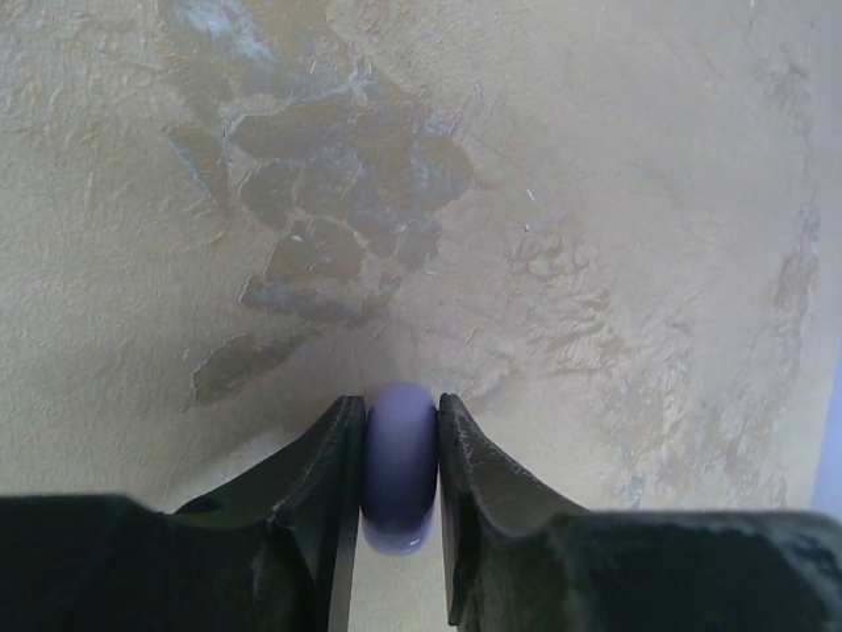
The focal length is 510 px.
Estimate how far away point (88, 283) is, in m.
0.12
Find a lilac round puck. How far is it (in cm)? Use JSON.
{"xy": [401, 431], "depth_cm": 12.2}
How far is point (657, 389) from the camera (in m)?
0.28
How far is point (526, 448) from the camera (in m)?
0.22
